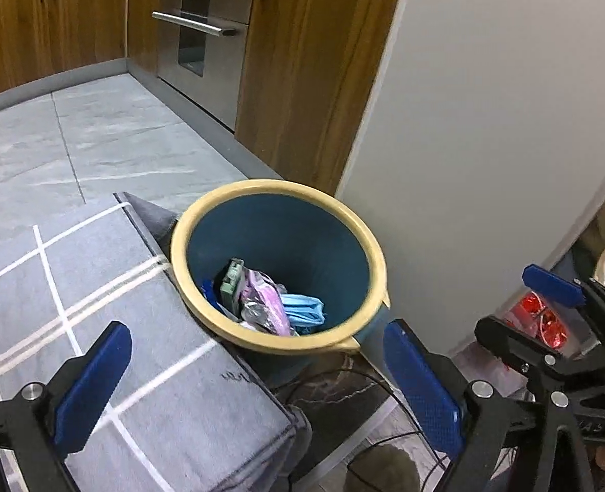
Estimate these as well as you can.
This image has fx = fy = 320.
Locate the oven and estimate the distance from the camera (m). x=200, y=17, 0.704 m
